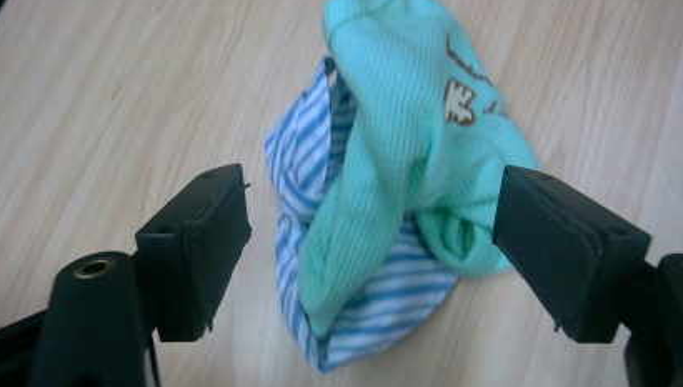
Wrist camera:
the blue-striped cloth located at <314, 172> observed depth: 172 millimeters.
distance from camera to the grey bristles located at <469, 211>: Not in view.
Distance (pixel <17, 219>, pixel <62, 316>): 291 millimeters.
